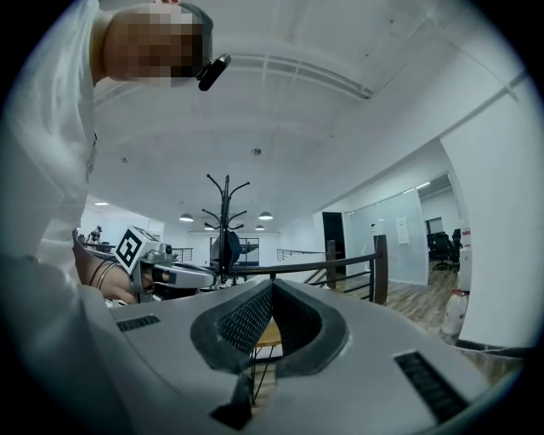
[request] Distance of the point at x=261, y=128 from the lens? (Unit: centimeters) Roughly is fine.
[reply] 251 cm
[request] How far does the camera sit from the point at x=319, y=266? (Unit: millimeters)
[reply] 1331 mm
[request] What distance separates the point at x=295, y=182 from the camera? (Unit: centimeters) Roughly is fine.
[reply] 476 cm
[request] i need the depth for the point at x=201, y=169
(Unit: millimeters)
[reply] 3597 mm
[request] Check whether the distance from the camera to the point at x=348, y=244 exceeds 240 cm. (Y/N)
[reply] Y
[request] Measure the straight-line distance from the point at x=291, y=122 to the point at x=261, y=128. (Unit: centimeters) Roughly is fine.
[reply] 66 cm
